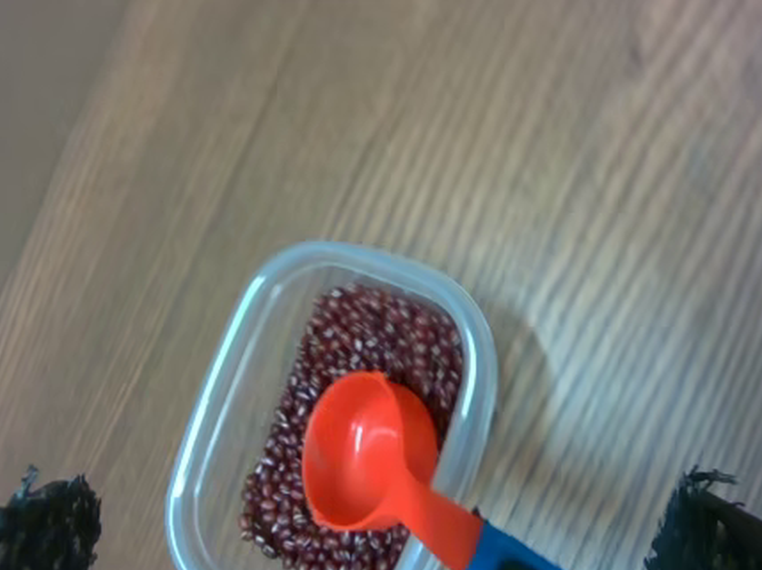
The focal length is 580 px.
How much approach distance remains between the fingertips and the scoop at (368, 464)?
Around 132 millimetres forward.

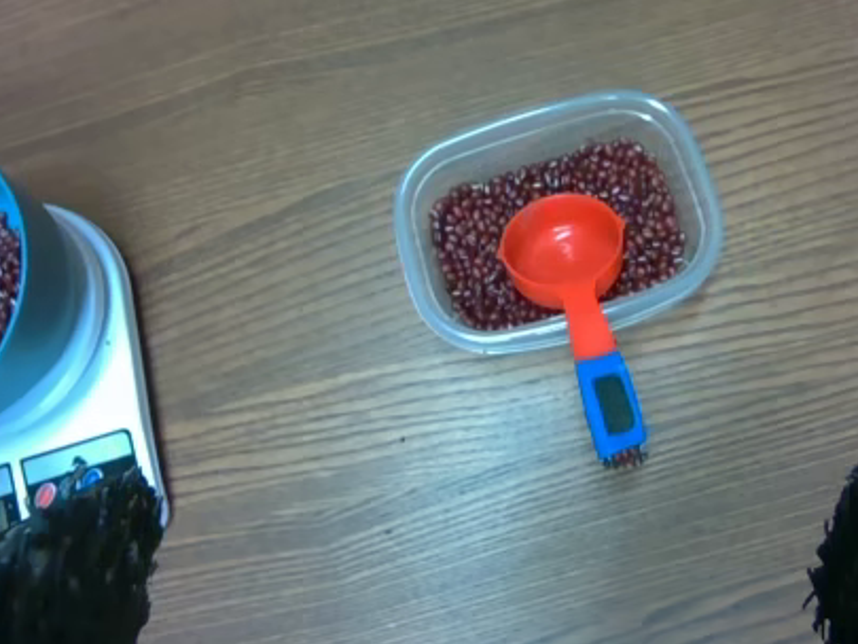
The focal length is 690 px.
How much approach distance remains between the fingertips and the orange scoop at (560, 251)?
Around 279 millimetres forward.

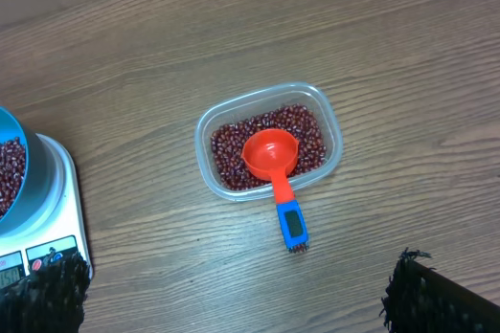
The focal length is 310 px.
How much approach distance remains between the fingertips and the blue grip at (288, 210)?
Around 187 millimetres forward.

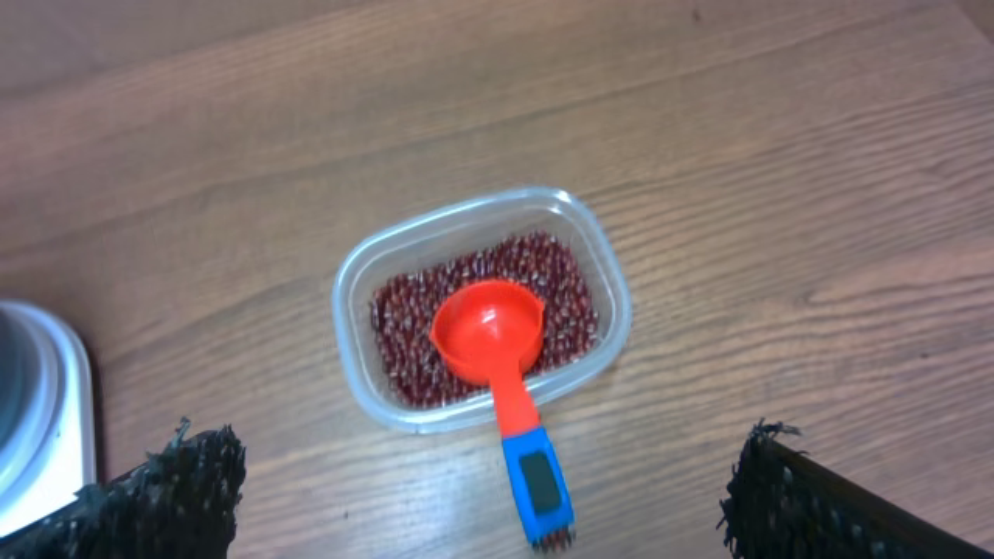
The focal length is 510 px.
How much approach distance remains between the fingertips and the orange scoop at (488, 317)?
Around 203 millimetres forward.

